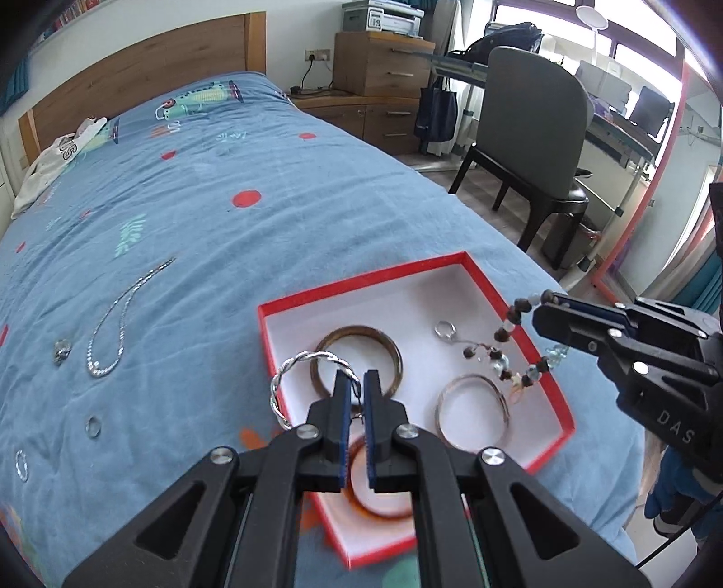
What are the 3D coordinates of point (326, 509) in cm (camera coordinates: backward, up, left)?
(-15.6, -14.3, 2.2)

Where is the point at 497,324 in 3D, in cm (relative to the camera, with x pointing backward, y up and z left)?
(-24.1, -1.9, -13.3)

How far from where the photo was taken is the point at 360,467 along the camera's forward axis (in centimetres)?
17.9

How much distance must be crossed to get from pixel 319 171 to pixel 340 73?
1490 millimetres

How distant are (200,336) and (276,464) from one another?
206 millimetres

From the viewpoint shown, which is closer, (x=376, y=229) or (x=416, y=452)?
(x=416, y=452)

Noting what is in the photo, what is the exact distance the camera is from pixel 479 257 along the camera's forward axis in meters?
0.320

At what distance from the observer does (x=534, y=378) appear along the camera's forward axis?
13.1 cm

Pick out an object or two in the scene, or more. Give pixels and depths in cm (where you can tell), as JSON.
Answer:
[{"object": "silver chain necklace", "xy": [109, 335]}, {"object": "shallow red-rimmed white cardboard box", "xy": [549, 394], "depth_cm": 19.0}, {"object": "thin metal hoop", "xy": [472, 407]}, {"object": "blue patterned bedspread", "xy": [226, 217], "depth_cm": 33.8}, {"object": "small silver ring", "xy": [445, 329]}, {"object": "dark brown bangle", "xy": [358, 332]}]

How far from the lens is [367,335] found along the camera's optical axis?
240mm

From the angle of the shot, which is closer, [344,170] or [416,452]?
[416,452]

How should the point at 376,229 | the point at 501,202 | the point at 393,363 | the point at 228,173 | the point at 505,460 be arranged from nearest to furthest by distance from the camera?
the point at 505,460
the point at 393,363
the point at 376,229
the point at 228,173
the point at 501,202

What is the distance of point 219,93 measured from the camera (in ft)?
2.619

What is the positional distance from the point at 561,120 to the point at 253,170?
826 mm

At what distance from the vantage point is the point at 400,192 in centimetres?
39.8

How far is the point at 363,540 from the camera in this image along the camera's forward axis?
144 mm

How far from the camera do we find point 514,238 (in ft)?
3.936

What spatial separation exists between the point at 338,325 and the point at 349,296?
0.093 ft
